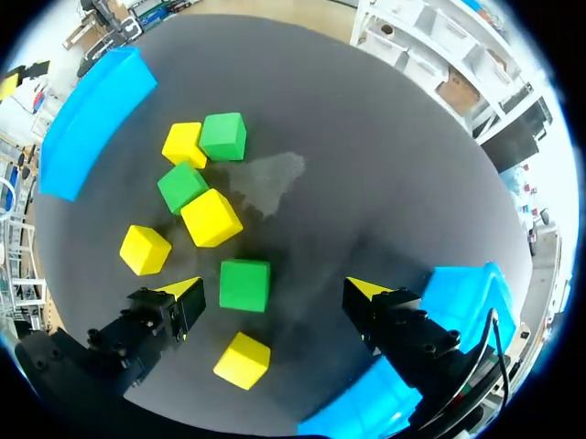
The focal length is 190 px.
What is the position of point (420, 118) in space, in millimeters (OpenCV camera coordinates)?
(154, -106, 154)

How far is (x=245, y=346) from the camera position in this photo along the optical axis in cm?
11.4

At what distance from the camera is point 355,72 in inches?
6.60

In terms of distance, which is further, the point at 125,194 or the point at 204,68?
the point at 204,68

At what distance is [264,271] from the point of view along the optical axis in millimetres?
110

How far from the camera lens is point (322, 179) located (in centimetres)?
14.7

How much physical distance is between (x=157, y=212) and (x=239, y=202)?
0.261ft

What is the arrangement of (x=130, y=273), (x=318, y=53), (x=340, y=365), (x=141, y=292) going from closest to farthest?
(x=141, y=292)
(x=340, y=365)
(x=130, y=273)
(x=318, y=53)

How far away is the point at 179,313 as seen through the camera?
2.77 inches

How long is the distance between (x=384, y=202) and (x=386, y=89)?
139 millimetres

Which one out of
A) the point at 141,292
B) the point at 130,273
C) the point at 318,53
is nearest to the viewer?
the point at 141,292

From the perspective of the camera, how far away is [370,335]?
2.60 inches

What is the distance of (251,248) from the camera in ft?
0.461

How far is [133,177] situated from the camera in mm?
159

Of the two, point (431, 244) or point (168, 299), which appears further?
point (431, 244)

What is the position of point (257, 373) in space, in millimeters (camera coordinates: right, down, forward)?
(-16, 106, 95)

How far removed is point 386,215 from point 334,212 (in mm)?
45

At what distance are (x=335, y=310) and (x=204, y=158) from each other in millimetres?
161

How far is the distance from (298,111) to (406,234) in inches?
5.63

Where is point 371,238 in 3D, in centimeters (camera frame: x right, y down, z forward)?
(6.9, 1.9, 13.7)

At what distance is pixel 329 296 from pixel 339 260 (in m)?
0.029

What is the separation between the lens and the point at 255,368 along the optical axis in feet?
0.314

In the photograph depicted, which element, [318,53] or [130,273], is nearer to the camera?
[130,273]
